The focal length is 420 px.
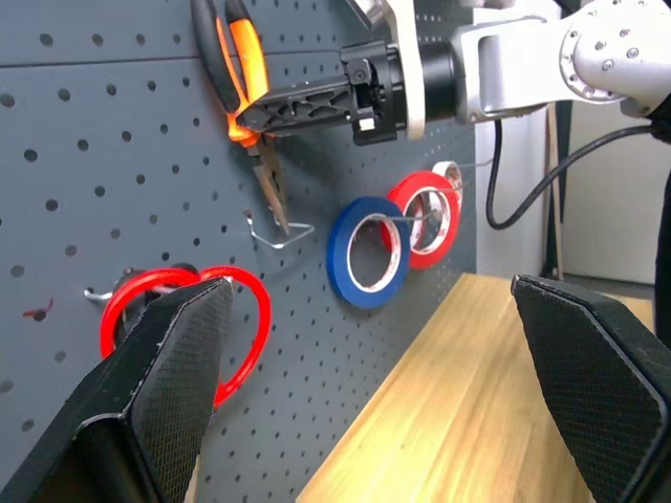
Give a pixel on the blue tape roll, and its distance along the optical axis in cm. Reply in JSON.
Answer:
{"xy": [367, 252], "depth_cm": 44.2}

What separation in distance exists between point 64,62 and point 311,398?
32.4 centimetres

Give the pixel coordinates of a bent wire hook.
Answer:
(278, 245)

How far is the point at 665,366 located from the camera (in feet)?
0.205

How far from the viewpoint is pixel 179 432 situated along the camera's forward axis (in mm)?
71

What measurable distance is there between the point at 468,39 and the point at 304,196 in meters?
0.169

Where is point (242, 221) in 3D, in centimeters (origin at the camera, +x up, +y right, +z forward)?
(2.3, -6.5, 29.7)

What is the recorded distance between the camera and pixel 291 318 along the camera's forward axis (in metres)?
0.358

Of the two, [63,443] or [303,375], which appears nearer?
[63,443]

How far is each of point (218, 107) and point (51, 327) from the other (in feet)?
0.530

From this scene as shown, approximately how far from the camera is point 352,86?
243 mm

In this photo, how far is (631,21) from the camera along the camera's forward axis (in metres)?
0.216

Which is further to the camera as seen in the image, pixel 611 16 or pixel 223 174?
pixel 223 174

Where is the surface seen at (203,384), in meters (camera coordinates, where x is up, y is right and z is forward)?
(-0.027, -0.026, 0.084)

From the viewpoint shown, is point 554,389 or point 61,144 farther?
point 61,144

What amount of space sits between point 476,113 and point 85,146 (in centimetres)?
22.4

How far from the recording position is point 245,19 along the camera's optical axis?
260 mm

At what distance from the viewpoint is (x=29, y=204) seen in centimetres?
19.2

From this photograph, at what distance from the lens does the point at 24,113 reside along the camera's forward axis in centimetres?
18.6
